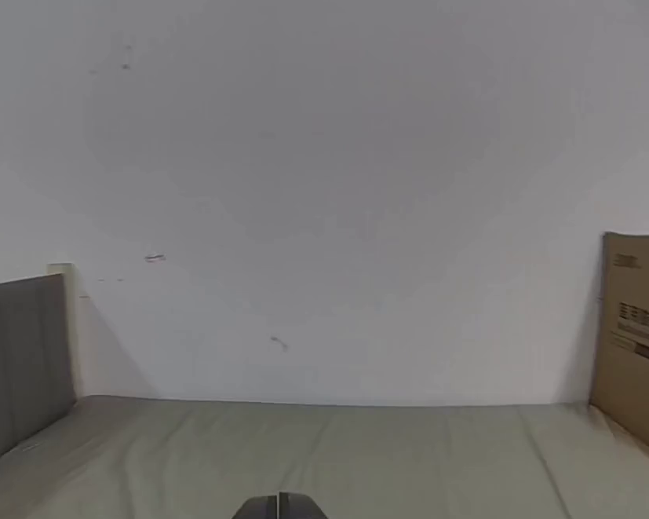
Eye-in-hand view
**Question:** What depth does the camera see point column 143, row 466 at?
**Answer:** Somewhere near 74.0cm.

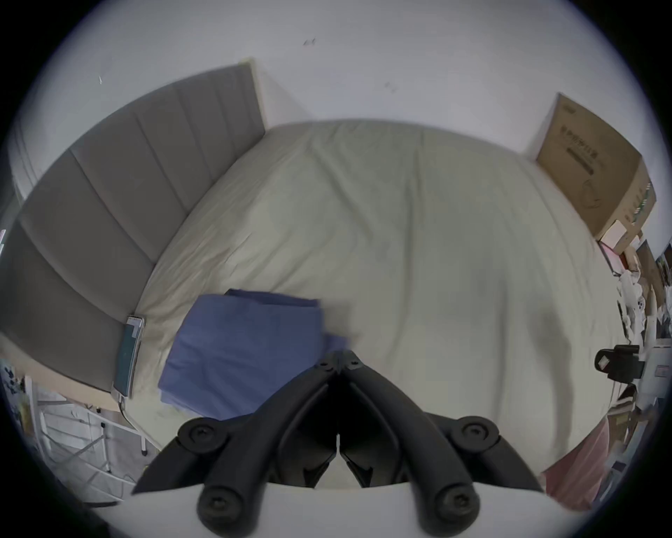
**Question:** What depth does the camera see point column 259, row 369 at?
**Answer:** Somewhere near 20.6cm.

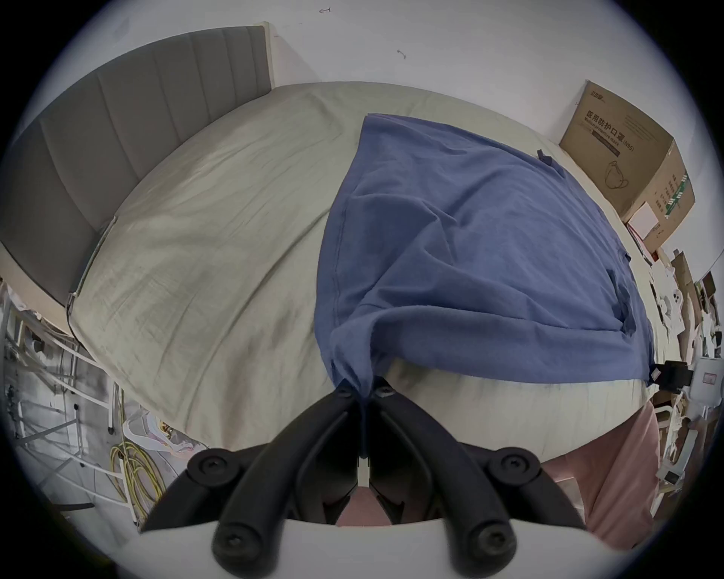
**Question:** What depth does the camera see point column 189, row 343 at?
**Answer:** Somewhere near 12.5cm.

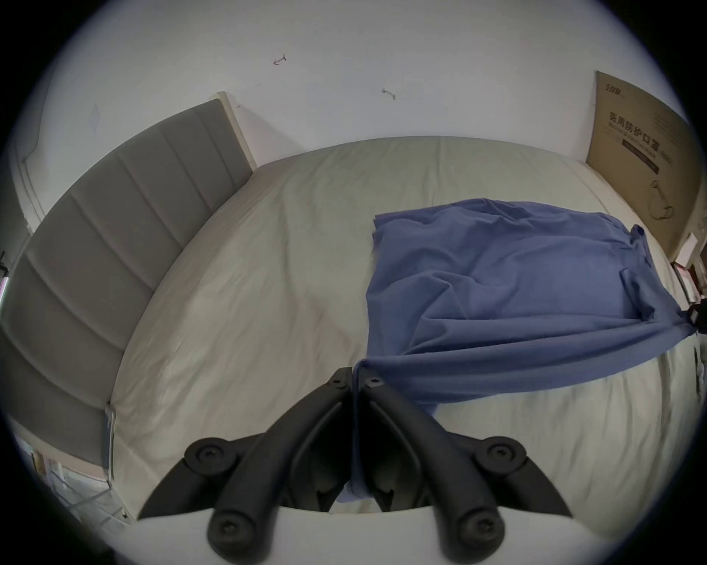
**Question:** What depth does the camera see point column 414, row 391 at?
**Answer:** Somewhere near 12.0cm.

